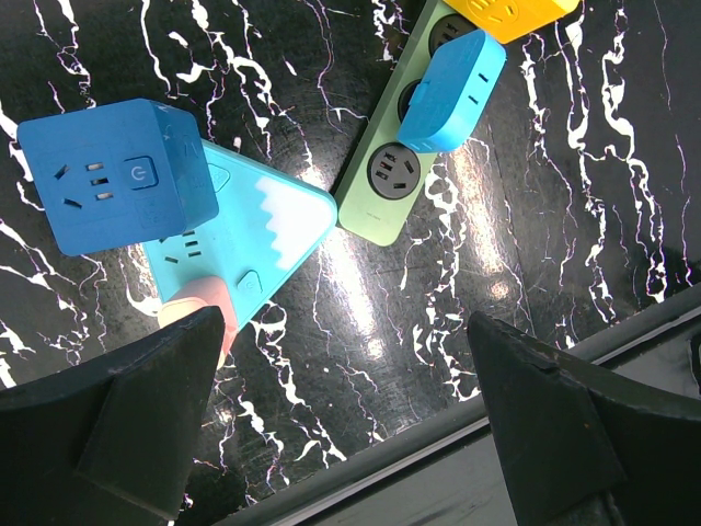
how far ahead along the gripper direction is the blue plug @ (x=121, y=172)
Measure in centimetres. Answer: 6.6
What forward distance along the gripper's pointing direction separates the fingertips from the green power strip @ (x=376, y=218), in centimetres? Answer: 12.5
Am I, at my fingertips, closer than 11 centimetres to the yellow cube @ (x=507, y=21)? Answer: Nope
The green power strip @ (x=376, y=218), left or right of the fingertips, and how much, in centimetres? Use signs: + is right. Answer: +1.7
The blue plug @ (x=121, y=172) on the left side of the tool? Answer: Yep
